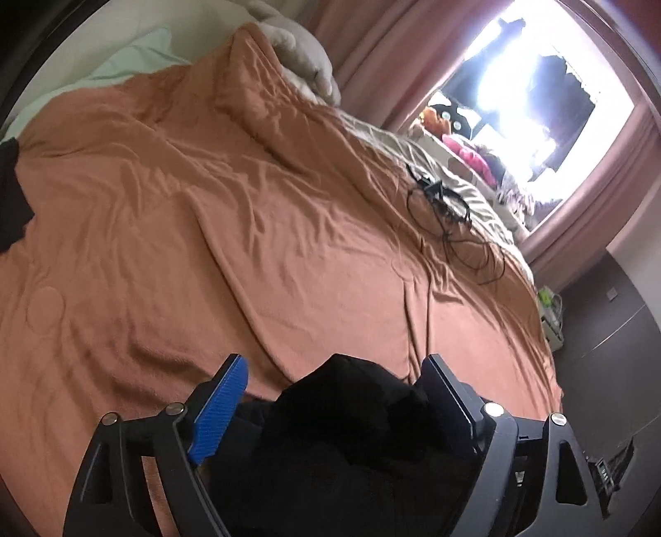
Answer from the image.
does point 526,244 sit further than 3000 millimetres away from the lens
Answer: no
Does the camera see point 473,293 at a greater distance than point 253,289?
Answer: yes
So how far away from us is point 478,174 in this picture in mm? Roughly is fine. Leave out the unit.
Answer: 1273
I want to know how far point 526,244 is from point 453,162. Use mm. Roughly is fine. Leave out the unit.
Answer: 713
depth of point 189,184
Use mm. Roughly is fine. Leave out the unit.
Answer: 313
